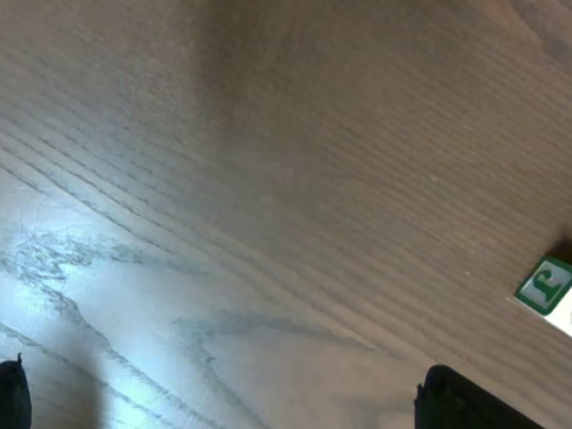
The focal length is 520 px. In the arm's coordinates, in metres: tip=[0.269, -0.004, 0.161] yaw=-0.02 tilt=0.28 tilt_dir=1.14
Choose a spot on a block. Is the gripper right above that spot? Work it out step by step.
Block: pixel (561, 293)
Where the gripper would land: (184, 209)
Error right in the image ~ 0.193 m
Error up in the image ~ -0.041 m
Image right, in the arm's axes = (cos(yaw), sin(yaw)) = (cos(-0.02), sin(-0.02)) = (1.000, -0.020)
Image up, in the arm's axes = (-sin(yaw), cos(yaw)) = (0.020, 1.000)
Move = error right * image right + error up * image up = 0.193 * (1.000, -0.020) + (-0.041) * (0.020, 1.000) = (0.192, -0.045) m
Target = tip + move = (0.269, -0.004) + (0.192, -0.045) = (0.461, -0.049) m
Distance to move = sqrt(0.192**2 + (-0.045)**2) = 0.197 m
Lined up (within 0.02 m)? 0.197 >= 0.02, so no
